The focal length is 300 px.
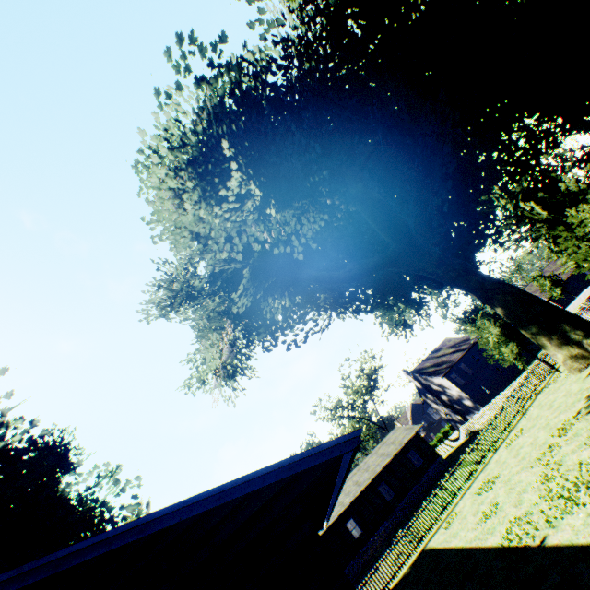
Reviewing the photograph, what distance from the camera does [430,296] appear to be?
37.5 metres

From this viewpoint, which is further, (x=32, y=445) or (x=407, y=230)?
(x=407, y=230)

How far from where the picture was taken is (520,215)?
10.9 metres

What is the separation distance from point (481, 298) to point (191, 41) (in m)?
27.2

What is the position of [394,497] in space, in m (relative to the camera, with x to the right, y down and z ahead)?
(10.67, 21.79, 31.77)

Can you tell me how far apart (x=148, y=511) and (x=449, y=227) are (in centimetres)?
3246

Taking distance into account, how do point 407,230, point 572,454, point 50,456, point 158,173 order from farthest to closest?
point 407,230 > point 158,173 > point 50,456 > point 572,454

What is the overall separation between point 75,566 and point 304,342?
23200mm

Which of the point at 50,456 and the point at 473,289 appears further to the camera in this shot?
the point at 473,289

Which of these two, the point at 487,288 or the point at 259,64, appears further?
the point at 487,288

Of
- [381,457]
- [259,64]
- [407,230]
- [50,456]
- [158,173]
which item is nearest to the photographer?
[50,456]

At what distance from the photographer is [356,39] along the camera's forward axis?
53.6 ft

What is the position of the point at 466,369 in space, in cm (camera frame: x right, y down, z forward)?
(2690, 1167, 4641)

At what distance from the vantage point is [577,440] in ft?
37.1

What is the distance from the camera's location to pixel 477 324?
76.5ft

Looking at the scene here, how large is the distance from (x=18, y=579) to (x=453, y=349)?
184ft

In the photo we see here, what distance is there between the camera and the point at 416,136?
19469 millimetres

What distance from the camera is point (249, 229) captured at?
59.2ft

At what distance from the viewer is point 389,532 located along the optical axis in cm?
2989

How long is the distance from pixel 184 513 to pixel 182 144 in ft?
54.7

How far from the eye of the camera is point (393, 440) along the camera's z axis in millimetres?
37312

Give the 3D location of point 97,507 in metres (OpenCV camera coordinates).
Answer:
(-13.56, 14.58, 20.23)

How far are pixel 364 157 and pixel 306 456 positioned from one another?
19.8m
